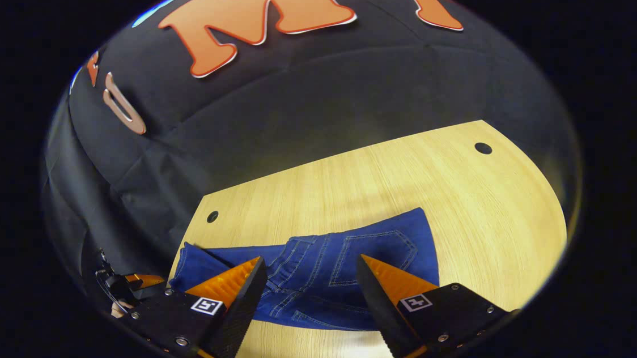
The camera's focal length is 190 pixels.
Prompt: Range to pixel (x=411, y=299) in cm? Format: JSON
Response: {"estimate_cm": 6.6}

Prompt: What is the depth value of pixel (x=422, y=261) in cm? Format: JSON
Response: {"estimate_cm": 19.9}

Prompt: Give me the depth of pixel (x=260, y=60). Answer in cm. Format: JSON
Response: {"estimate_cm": 28.5}

